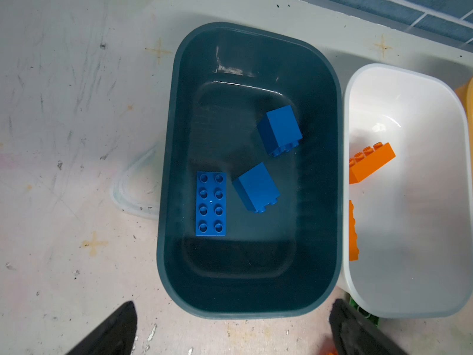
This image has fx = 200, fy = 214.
If the hand sits mid-frame, which side of it, left or right, has less room to spare because of the white tub at [410, 277]? Return JSON.
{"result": "right"}
Moving the white tub at [410, 277] away from the photo's centre by pulling: which side is the puller on, right or left? Return JSON.
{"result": "right"}
